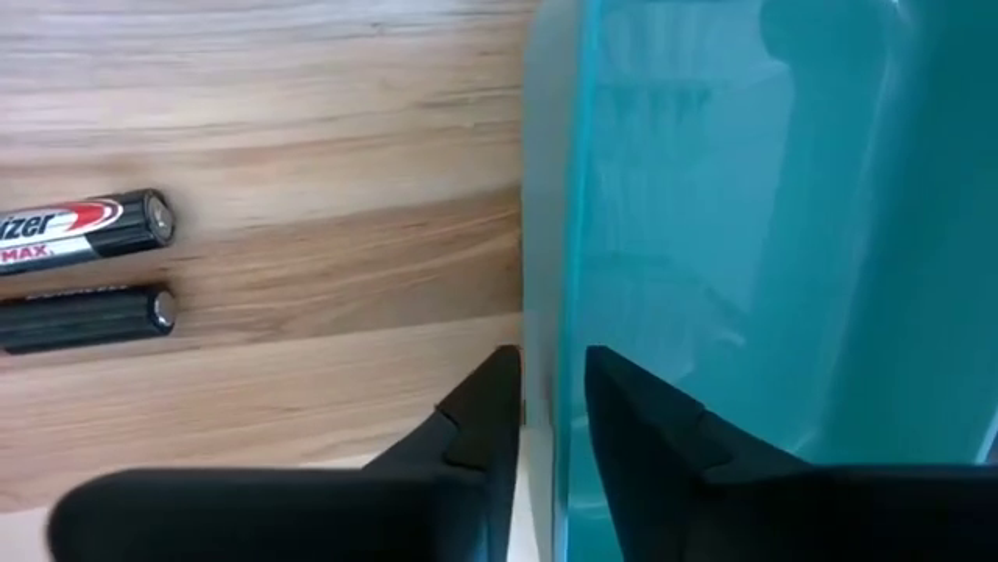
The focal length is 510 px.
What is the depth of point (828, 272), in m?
0.153
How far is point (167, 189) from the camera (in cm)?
12.1
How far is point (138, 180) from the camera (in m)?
0.119
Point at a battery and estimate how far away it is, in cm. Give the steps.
Pixel: (60, 234)
Edge pixels: (79, 200), (89, 260)
Apparent size = √((89 − 79)² + (260 − 200)²) = 61 px
Actual size ≈ 1.4 cm
Distance from the camera = focal length × actual size / apparent size = 510 × 1.4 / 61 = 11.7 cm
